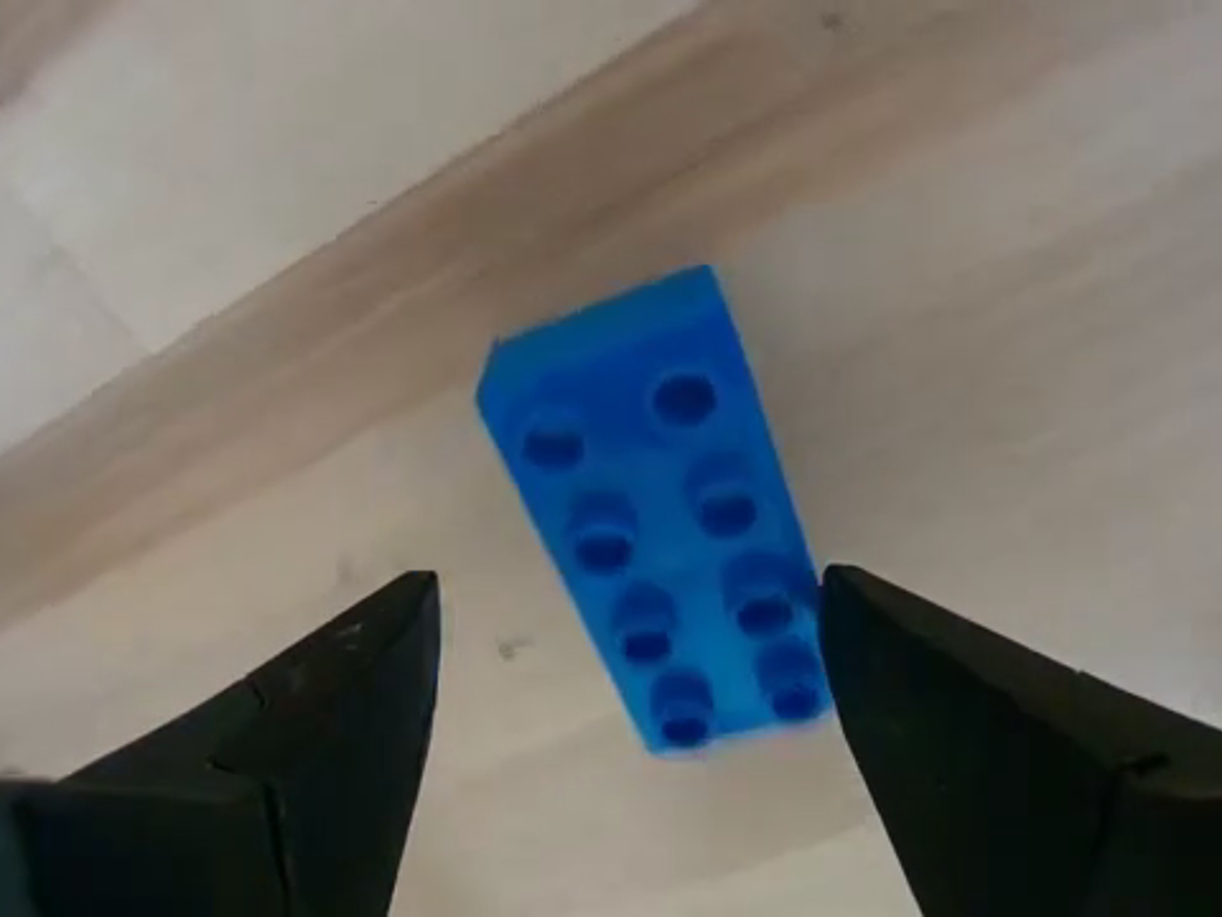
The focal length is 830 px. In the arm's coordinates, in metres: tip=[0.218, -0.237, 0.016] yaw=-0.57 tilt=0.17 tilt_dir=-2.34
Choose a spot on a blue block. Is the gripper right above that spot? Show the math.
Blue block: at (660, 508)
Spot straight below the gripper: (621, 593)
Gap right in the picture ≈ 0.005 m
Gap up in the picture ≈ 0.013 m
Picture right, in the arm's axes = (cos(yaw), sin(yaw)) = (cos(-0.57), sin(-0.57)) = (0.842, -0.540)
Picture up, in the arm's axes = (-sin(yaw), cos(yaw)) = (0.540, 0.842)
Move = gap right · picture right + gap up · picture up = 0.005 · (0.842, -0.540) + 0.013 · (0.540, 0.842) = (0.011, 0.008) m
Goal = tip + move = (0.218, -0.237) + (0.011, 0.008) = (0.229, -0.229) m
Distance to move = √(0.011² + 0.008²) = 0.014 m
Lined up (within 0.02 m)? 0.014 < 0.02, so yes
